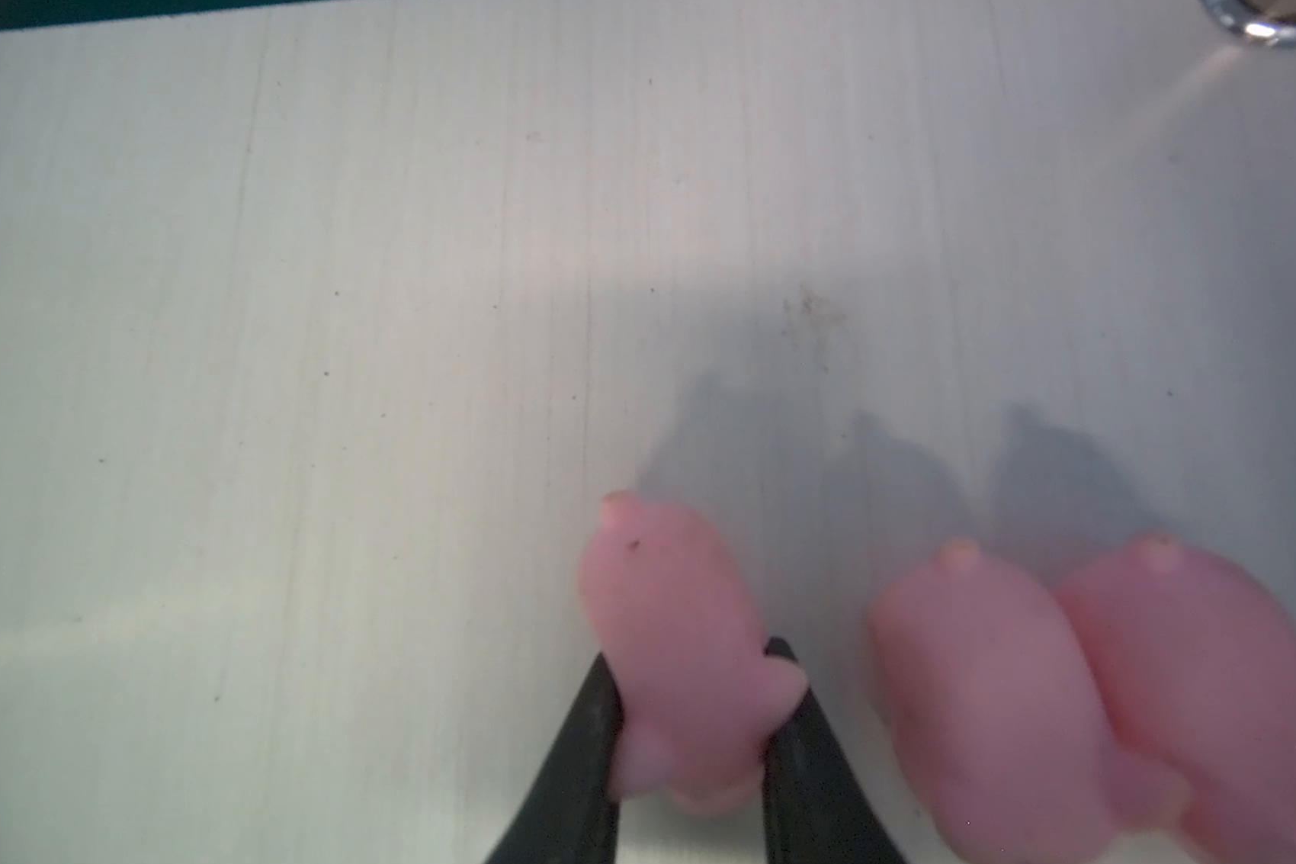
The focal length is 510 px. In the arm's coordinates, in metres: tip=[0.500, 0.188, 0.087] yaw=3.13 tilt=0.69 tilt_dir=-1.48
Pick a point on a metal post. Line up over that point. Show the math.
Metal post: pixel (1278, 3)
Spot straight below the gripper: (668, 681)
Gap right in the image ≈ 0.130 m
Gap up in the image ≈ 0.126 m
Image right, in the arm's axes = (cos(yaw), sin(yaw)) = (cos(3.13), sin(3.13)) = (-1.000, 0.012)
Image up, in the arm's axes = (-sin(yaw), cos(yaw)) = (-0.012, -1.000)
Move = gap right × image right + gap up × image up = 0.130 × (-1.000, 0.012) + 0.126 × (-0.012, -1.000) = (-0.132, -0.124) m
Target = tip + move = (0.500, 0.188) + (-0.132, -0.124) = (0.368, 0.064) m
Length of the move = √((-0.132)² + (-0.124)²) = 0.181 m
Lined up to begin with (within 0.02 m)? 0.181 ≥ 0.02, so no
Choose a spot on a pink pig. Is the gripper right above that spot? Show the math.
Pink pig: pixel (1019, 772)
Spot straight below the gripper: (668, 681)
Gap right in the image ≈ 0.052 m
Gap up in the image ≈ -0.005 m
Image right, in the arm's axes = (cos(yaw), sin(yaw)) = (cos(3.13), sin(3.13)) = (-1.000, 0.012)
Image up, in the arm's axes = (-sin(yaw), cos(yaw)) = (-0.012, -1.000)
Move = gap right × image right + gap up × image up = 0.052 × (-1.000, 0.012) + (-0.005) × (-0.012, -1.000) = (-0.052, 0.006) m
Target = tip + move = (0.500, 0.188) + (-0.052, 0.006) = (0.448, 0.194) m
Length of the move = √((-0.052)² + 0.006²) = 0.052 m
Lined up (within 0.02 m)? 0.052 ≥ 0.02, so no
